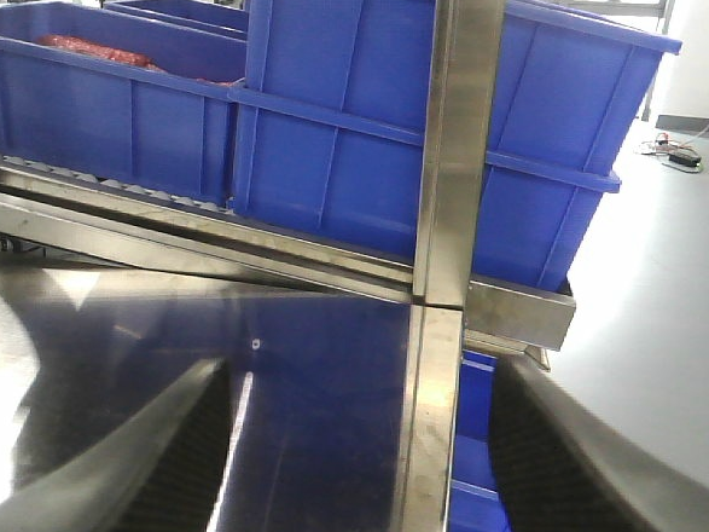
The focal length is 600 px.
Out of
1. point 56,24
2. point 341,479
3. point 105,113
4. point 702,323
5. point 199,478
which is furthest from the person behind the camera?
point 702,323

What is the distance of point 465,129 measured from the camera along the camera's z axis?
602mm

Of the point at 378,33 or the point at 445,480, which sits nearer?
the point at 445,480

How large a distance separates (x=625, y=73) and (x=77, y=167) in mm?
735

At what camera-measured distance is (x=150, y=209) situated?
76.8cm

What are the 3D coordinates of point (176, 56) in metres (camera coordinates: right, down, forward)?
(-0.329, -0.389, 1.109)

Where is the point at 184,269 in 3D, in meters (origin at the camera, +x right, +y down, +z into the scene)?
(-0.211, 0.004, 0.744)

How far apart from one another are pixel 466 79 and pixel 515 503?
1.745ft

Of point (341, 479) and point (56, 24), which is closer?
point (341, 479)

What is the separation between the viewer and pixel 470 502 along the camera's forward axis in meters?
0.98

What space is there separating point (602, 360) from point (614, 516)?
2.11 m

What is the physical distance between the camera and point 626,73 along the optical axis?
641 millimetres

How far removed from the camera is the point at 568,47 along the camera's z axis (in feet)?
2.08

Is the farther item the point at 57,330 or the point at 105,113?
the point at 105,113

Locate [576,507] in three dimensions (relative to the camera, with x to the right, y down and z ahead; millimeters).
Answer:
(29, 32, 80)

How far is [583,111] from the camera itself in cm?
66.7

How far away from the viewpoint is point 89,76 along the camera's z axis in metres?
0.80

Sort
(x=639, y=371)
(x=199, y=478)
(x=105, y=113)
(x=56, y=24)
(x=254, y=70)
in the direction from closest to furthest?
(x=199, y=478) < (x=254, y=70) < (x=105, y=113) < (x=56, y=24) < (x=639, y=371)

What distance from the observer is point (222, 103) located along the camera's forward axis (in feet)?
2.54

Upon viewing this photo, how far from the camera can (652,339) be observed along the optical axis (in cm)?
213.1

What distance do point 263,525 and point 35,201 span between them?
575mm

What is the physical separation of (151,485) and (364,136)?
670 millimetres

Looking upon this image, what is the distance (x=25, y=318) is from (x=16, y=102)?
373 millimetres
